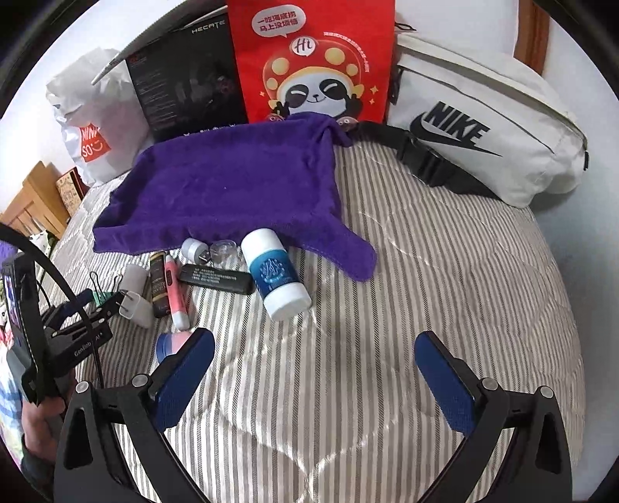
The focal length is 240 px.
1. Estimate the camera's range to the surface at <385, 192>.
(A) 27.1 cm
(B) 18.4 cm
A
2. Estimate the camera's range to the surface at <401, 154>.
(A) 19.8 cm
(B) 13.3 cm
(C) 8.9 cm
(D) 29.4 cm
D
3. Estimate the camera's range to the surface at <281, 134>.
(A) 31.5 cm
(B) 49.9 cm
A
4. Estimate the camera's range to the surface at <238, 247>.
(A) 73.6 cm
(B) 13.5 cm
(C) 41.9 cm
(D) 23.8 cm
D
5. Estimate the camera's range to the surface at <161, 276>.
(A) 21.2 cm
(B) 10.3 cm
A
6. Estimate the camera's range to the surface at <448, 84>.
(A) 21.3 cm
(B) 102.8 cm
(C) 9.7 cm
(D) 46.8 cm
A
